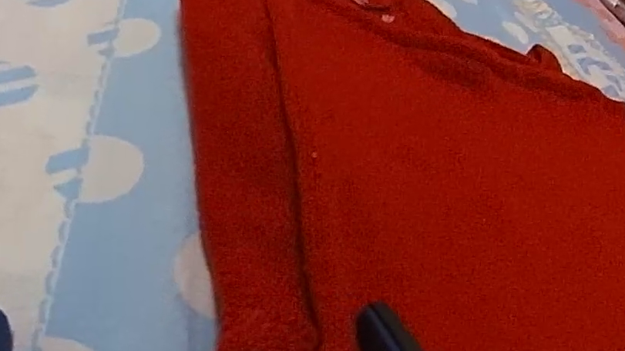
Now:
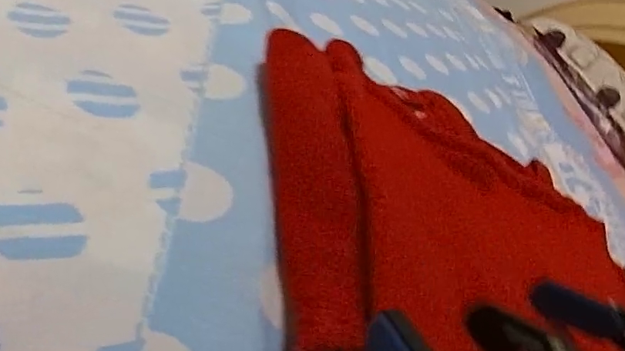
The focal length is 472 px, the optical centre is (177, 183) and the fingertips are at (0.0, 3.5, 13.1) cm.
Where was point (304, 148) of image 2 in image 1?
[224, 87]
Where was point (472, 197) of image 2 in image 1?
[461, 103]
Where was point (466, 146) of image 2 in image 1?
[448, 45]
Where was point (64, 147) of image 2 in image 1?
out of view
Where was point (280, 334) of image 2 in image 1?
[207, 319]
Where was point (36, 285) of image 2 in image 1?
out of view
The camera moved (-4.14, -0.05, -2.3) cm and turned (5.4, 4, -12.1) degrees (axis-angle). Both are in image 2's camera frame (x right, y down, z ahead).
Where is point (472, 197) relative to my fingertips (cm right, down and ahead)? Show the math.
Same point in image 1: (461, 103)
Lens distortion: too large to triangulate
Depth by eye ≈ 23.5 cm
Right of the camera ≈ 17.0 cm
Down from the camera ≈ 0.8 cm
Offset = (right, down, depth) - fingertips = (17.0, 0.8, 23.5) - (0.0, 3.5, 13.1) = (17.0, -2.7, 10.4) cm
Between the fingers? no
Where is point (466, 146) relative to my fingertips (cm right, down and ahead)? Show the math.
Same point in image 1: (448, 45)
Lens distortion: too large to triangulate
Depth by eye ≈ 26.2 cm
Right of the camera ≈ 18.6 cm
Down from the camera ≈ -2.4 cm
Offset = (right, down, depth) - fingertips = (18.6, -2.4, 26.2) - (0.0, 3.5, 13.1) = (18.6, -5.9, 13.1) cm
Between the fingers? no
